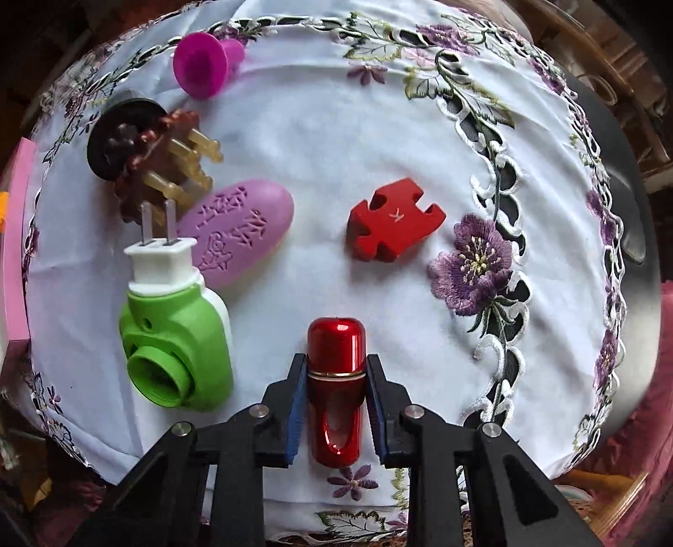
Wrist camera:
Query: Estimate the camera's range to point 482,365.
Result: 12.6 centimeters
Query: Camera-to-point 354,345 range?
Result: 10.5 centimeters
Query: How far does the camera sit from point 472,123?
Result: 13.2 centimeters
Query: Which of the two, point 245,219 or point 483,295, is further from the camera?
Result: point 483,295
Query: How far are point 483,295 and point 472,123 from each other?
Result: 12.1 centimeters
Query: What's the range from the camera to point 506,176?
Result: 13.2 centimeters
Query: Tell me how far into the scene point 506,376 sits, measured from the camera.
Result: 12.6 centimeters
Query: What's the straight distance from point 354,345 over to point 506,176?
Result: 14.8 centimeters
